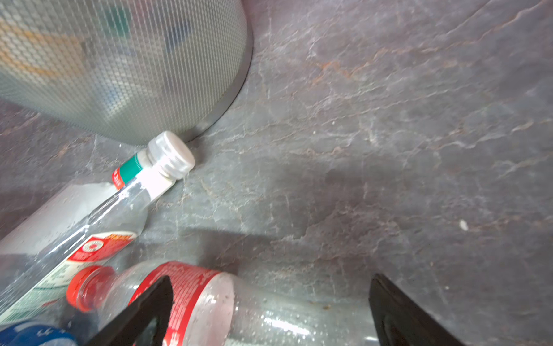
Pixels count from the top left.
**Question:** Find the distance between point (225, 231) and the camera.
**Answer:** 7 inches

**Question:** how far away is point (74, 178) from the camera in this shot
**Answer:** 10 inches

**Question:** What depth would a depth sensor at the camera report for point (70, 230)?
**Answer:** 6 inches

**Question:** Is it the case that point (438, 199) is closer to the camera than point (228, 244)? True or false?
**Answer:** true

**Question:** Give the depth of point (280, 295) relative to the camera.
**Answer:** 6 inches

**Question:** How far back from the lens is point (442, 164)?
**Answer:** 6 inches

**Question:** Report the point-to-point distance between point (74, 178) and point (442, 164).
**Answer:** 16 inches

